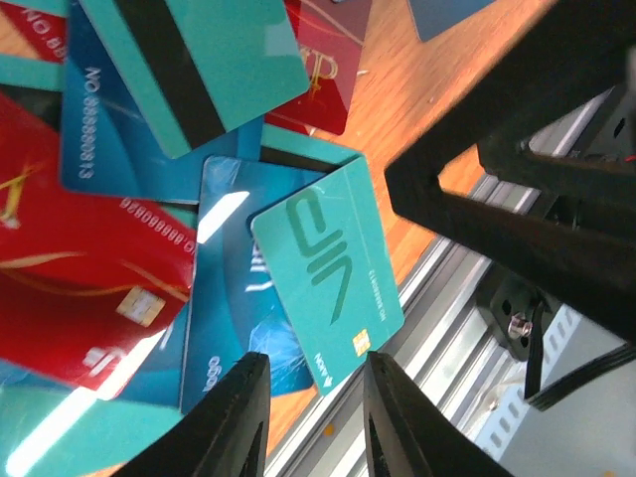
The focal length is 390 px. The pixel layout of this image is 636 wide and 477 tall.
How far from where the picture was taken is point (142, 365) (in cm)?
11.9

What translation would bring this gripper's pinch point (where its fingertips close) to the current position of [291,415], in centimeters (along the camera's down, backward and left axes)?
(4.0, -6.3, 1.0)

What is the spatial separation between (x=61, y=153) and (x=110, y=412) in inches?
3.02

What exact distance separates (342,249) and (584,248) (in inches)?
3.63

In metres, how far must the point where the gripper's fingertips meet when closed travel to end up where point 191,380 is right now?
0.05

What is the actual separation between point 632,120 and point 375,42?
0.21 meters

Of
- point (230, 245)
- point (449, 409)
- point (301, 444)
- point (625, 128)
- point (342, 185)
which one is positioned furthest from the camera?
point (625, 128)

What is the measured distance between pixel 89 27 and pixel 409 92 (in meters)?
0.12

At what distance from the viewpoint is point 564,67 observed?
0.195ft

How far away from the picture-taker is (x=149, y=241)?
4.43 inches

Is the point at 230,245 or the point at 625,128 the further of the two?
the point at 625,128

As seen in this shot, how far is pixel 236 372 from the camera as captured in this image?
0.08m

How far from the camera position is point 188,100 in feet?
0.36

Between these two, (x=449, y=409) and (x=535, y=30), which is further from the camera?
(x=449, y=409)

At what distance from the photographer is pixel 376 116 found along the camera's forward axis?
6.09 inches

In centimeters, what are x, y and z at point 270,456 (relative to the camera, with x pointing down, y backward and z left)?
(9.8, -17.1, 2.0)

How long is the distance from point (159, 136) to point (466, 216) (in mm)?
84

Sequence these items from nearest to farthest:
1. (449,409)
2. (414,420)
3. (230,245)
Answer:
(414,420)
(230,245)
(449,409)

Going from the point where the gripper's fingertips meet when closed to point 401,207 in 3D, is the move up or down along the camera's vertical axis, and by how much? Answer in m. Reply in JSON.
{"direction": "up", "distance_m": 0.042}

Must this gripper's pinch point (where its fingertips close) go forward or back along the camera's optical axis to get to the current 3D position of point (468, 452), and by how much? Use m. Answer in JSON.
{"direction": "back", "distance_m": 0.042}

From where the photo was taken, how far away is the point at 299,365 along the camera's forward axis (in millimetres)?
153

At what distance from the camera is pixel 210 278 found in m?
0.12

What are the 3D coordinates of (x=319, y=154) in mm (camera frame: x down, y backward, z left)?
(-30, -142, -2)

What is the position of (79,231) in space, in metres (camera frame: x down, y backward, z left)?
(-0.001, -0.102, 0.062)

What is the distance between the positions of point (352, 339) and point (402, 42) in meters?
0.12

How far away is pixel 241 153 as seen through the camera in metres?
0.12

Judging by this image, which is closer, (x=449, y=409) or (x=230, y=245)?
(x=230, y=245)
